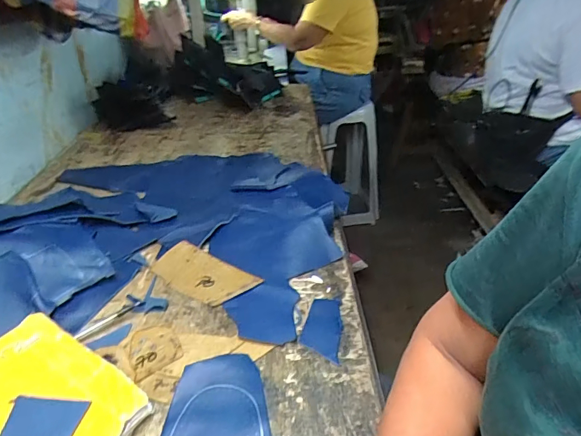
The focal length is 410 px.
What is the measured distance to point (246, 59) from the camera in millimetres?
1952

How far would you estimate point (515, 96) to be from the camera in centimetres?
115.6

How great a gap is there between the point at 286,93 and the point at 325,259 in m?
0.861

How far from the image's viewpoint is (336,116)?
1.773m

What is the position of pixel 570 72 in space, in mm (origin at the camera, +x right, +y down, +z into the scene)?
(694, -361, 1050)

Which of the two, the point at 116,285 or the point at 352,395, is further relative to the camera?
the point at 116,285

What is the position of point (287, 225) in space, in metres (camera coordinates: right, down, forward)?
(-0.005, 0.012, 0.653)

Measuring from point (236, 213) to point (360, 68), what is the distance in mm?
1221

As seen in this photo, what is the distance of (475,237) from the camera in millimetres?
1889

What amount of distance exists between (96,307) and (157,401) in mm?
172

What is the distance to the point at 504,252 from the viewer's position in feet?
0.897

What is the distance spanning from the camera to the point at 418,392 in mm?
332

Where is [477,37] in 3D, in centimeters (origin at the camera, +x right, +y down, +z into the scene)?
(80.5, -77.7, 180.6)

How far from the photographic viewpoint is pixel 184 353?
0.465 m

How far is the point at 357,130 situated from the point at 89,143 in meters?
1.202

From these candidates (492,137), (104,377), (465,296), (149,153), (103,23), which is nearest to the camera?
(465,296)

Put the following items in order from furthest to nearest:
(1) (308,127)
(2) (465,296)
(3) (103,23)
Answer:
(1) (308,127)
(3) (103,23)
(2) (465,296)

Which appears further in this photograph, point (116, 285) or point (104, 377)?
point (116, 285)

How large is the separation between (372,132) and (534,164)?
81.6 cm

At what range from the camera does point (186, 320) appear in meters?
0.512

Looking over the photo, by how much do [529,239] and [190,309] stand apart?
0.398m

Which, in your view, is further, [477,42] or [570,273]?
[477,42]

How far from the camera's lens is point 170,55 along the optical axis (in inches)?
51.05
